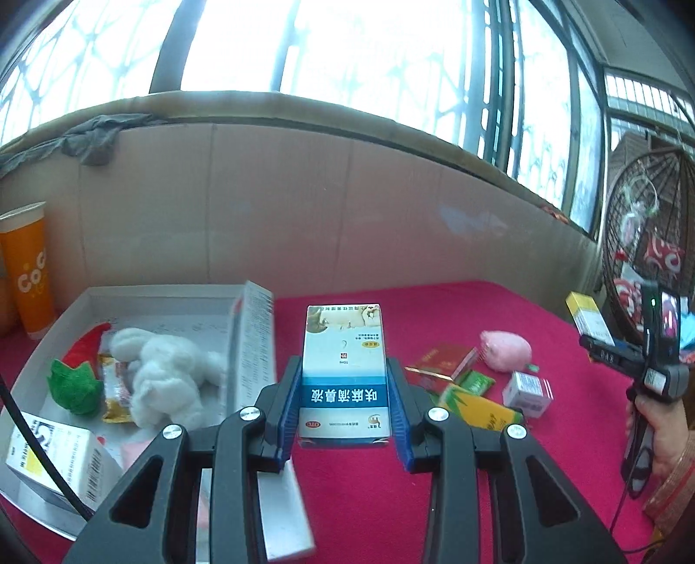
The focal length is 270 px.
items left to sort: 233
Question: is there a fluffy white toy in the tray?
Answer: Yes, a fluffy white toy is lying in the tray.

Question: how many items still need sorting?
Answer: There are 233 items left to sort.

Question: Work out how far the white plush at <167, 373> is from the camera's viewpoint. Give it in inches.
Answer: Approx. 6.0 inches.

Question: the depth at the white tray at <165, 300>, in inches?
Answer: Approx. 11.5 inches.

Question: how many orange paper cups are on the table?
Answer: just one

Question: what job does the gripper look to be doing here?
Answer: It looks like it's picking small items off the table and putting them in a white tray.

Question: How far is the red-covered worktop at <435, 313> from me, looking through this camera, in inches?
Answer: Approx. 16.9 inches.

